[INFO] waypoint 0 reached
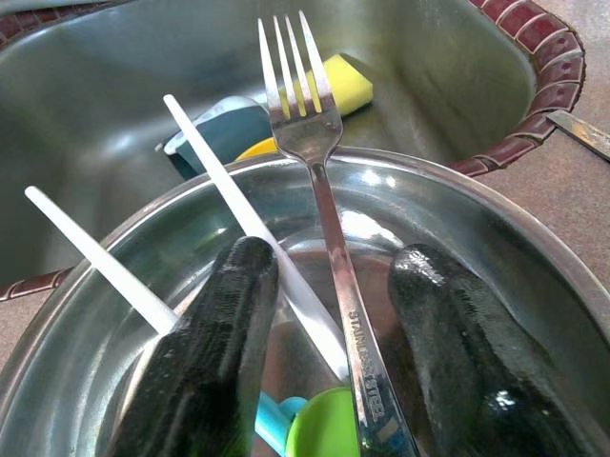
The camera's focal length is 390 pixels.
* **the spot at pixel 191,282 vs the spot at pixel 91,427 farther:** The spot at pixel 191,282
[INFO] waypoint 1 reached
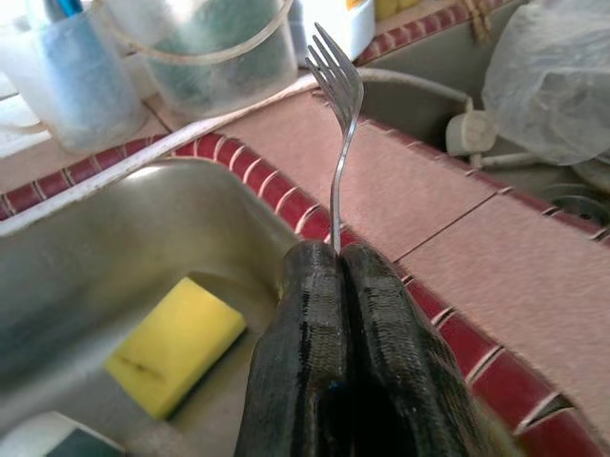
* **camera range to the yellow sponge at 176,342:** 29.4 cm
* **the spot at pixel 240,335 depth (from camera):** 31.1 cm
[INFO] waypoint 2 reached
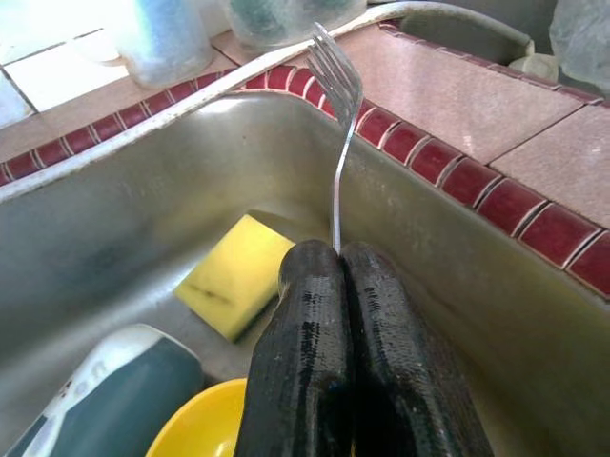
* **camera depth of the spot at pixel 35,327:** 29.6 cm
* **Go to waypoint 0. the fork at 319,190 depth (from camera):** 12.4 cm
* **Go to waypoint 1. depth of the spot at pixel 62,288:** 27.3 cm
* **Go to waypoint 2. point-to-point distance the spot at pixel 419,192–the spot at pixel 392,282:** 11.0 cm
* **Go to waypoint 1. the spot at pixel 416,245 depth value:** 15.8 cm
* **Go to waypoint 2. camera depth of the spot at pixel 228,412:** 21.8 cm
